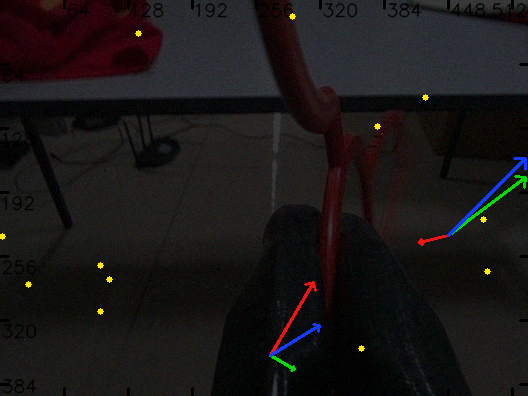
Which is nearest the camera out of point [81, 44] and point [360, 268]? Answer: point [360, 268]
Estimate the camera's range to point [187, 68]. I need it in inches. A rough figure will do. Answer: 21 inches
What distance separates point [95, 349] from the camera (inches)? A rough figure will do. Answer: 41 inches
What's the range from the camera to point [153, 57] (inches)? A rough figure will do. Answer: 21 inches
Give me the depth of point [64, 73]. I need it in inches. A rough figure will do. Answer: 19 inches
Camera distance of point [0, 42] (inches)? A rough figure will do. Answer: 18 inches
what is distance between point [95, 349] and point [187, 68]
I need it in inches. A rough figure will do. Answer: 33 inches
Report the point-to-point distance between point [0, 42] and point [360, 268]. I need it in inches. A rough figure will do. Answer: 21 inches
